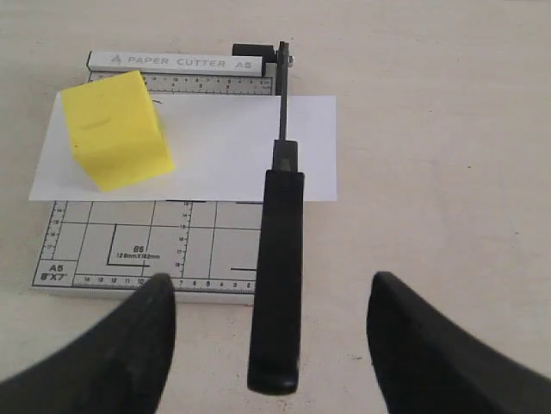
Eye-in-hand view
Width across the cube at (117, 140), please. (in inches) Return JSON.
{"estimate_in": 2.5}

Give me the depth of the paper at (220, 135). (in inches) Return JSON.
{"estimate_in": 14.7}

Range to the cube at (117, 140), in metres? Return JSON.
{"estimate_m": 0.304}

